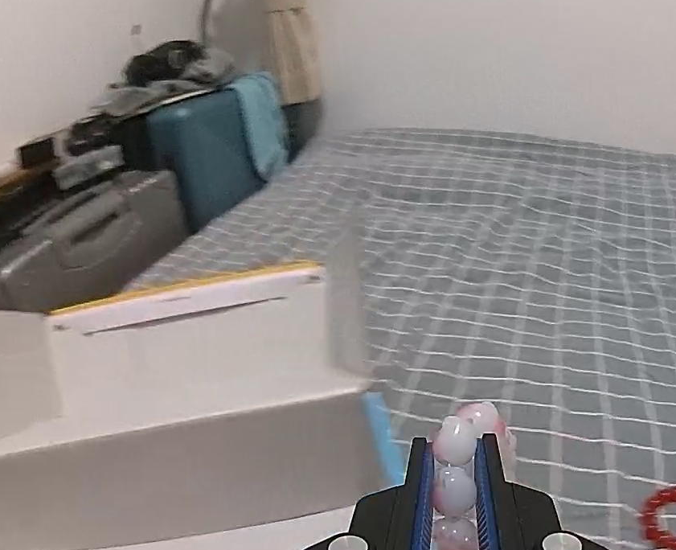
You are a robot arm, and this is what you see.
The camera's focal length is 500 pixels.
Q1. Distance of the point at (642, 162) from camera < 50 centimetres? Format: JSON
A1. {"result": false}

Q2. The point at (675, 330) or the point at (662, 143), which one's closer? Format: JSON
A2. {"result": "point at (675, 330)"}

Q3. How much distance separates the camera from the point at (489, 261)? (Unit: cm) Format: JSON
A3. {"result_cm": 73.2}

Q4. Looking at this photo, is the point at (374, 523) or the point at (419, 147) farther from where the picture was taken? Format: JSON
A4. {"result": "point at (419, 147)"}

Q5. Could you work out the distance between the point at (273, 121) and the point at (489, 261)? (Unit: cm) Format: JSON
A5. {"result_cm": 69.3}

Q6. Tell me the distance from the viewpoint to the point at (273, 121). (Unit: cm) Format: JSON
A6. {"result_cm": 117.7}

